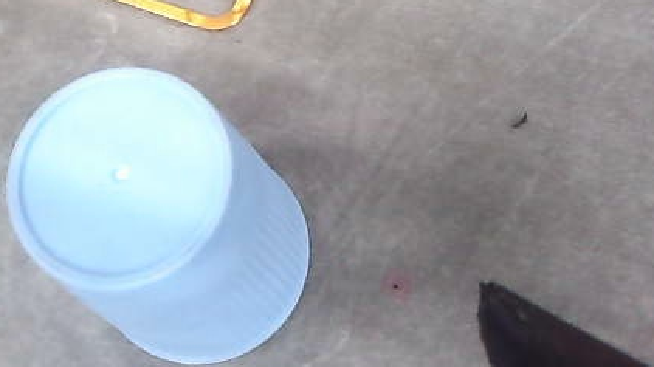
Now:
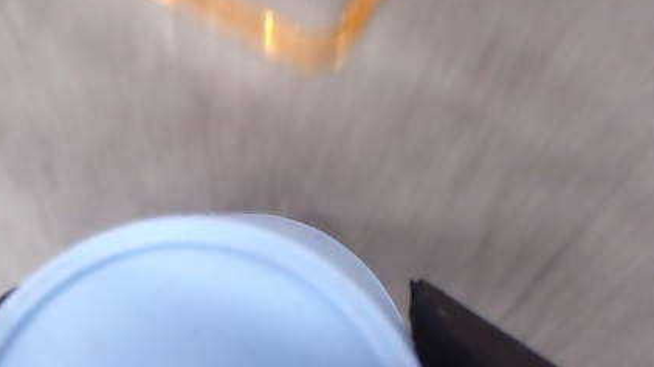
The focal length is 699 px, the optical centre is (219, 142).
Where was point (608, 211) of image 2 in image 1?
[425, 103]
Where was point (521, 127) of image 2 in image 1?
[362, 59]
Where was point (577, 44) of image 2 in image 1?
[390, 4]
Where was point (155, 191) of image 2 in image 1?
hidden
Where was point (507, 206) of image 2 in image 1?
[359, 109]
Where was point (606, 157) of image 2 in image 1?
[419, 70]
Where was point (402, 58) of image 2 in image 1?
[278, 25]
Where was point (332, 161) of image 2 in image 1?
[239, 97]
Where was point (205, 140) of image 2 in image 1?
hidden
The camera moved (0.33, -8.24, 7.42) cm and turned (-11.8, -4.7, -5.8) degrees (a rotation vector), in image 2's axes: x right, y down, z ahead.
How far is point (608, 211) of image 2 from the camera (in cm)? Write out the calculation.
Match in image 1: (425, 103)
Lens distortion: small
With the camera's turn undone = (425, 103) rotated by (11.8, 4.7, 5.8) degrees = (507, -23)
Disparity in y = -23 - 211 = -234 px
Pixels from centre = -23 - 142 = -165 px
Depth = (focal length * move down - pixels from centre * move ahead) / disparity = (699 * (-8.24) - (-165) * 7.42) / (-234) = (-5759.76 - (-1224.3)) / (-234) = -4535.46 / (-234) = 19.4 cm
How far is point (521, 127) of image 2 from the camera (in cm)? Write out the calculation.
Match in image 1: (362, 59)
Lens distortion: small
With the camera's turn undone = (362, 59) rotated by (11.8, 4.7, 5.8) degrees = (447, -77)
Disparity in y = -77 - 127 = -204 px
Pixels from centre = -77 - 142 = -219 px
Depth = (focal length * move down - pixels from centre * move ahead) / disparity = (699 * (-8.24) - (-219) * 7.42) / (-204) = (-5759.76 - (-1624.98)) / (-204) = -4134.78 / (-204) = 20.3 cm
